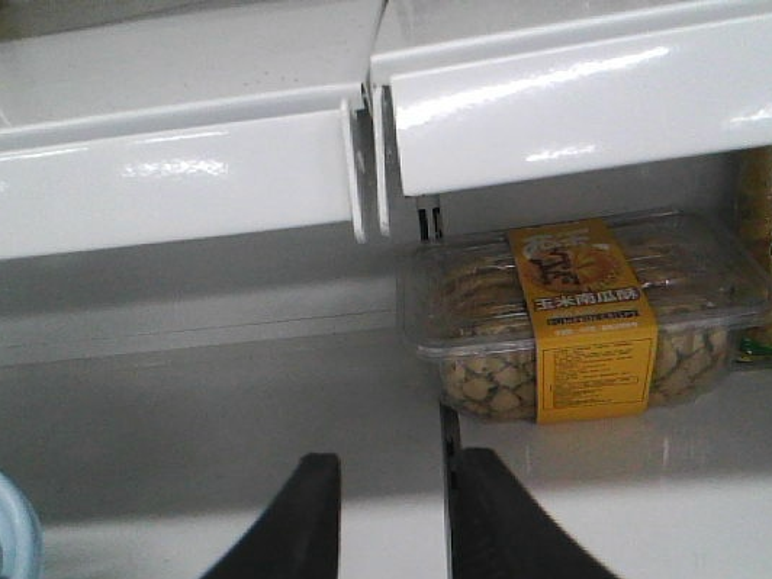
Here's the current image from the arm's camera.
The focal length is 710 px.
Where does the yellow label at pixel [582, 311] sit laterally compared with the fingertips? 0.121 meters to the right
